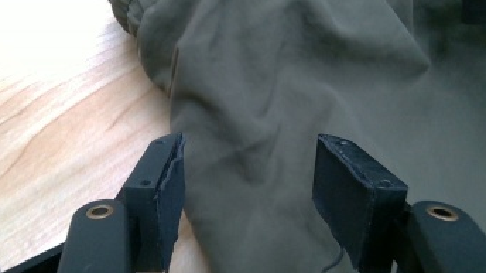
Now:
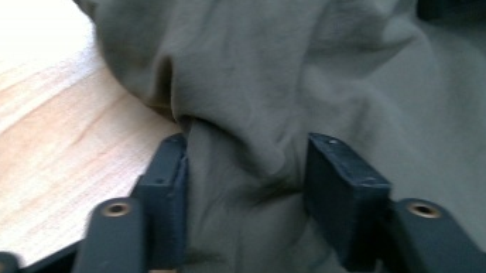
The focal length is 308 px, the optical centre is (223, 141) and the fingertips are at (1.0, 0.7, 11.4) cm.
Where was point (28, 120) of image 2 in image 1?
[74, 111]
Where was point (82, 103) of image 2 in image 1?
[114, 99]
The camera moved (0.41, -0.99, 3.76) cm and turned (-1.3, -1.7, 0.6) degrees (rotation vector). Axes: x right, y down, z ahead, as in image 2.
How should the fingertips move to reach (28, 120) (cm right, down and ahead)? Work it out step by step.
In image 1: (74, 111)
Lens distortion: small
With the camera's turn undone = (74, 111) rotated by (1.3, 1.7, -0.6) degrees = (84, 106)
Disparity in x = 84 − 28 = 56 px
Pixels from centre = 84 − 223 = -139 px
Depth = (focal length × move right − pixels from centre × move ahead) ÷ disparity = (308 × 0.41 − (-139) × 3.76) ÷ 56 = (126.28 − (-522.64)) ÷ 56 = 648.92 ÷ 56 = 11.6 cm
Right of the camera = (x − centre x) × depth ÷ focal length = (28 − 223) × 11.6 ÷ 308 = -7.3 cm
Down from the camera = (y − centre y) × depth ÷ focal length = (120 − 141) × 11.6 ÷ 308 = -0.8 cm
From the fingertips = (right, down, depth) − fingertips = (-7.3, -0.8, 11.6) − (1.0, 0.7, 11.4) = (-8.3, -1.5, 0.2) cm
Would the fingertips close on that exact spot? no
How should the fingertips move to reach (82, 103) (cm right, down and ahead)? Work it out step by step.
In image 1: (114, 99)
Lens distortion: small
With the camera's turn undone = (114, 99) rotated by (1.3, 1.7, -0.6) degrees = (123, 93)
Disparity in x = 123 − 82 = 41 px
Pixels from centre = 123 − 223 = -100 px
Depth = (focal length × move right − pixels from centre × move ahead) ÷ disparity = (308 × 0.41 − (-100) × 3.76) ÷ 41 = (126.28 − (-376)) ÷ 41 = 502.28 ÷ 41 = 12.3 cm
Right of the camera = (x − centre x) × depth ÷ focal length = (82 − 223) × 12.3 ÷ 308 = -5.6 cm
Down from the camera = (y − centre y) × depth ÷ focal length = (103 − 141) × 12.3 ÷ 308 = -1.5 cm
From the fingertips = (right, down, depth) − fingertips = (-5.6, -1.5, 12.3) − (1.0, 0.7, 11.4) = (-6.6, -2.2, 0.9) cm
Would the fingertips close on that exact spot? no
